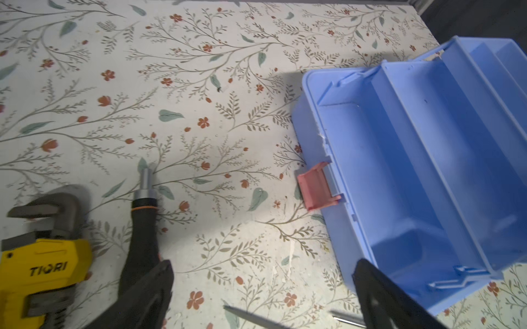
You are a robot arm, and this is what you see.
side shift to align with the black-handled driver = Left by 0.119 m
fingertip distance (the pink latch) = 0.156 m
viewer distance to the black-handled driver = 0.185 m
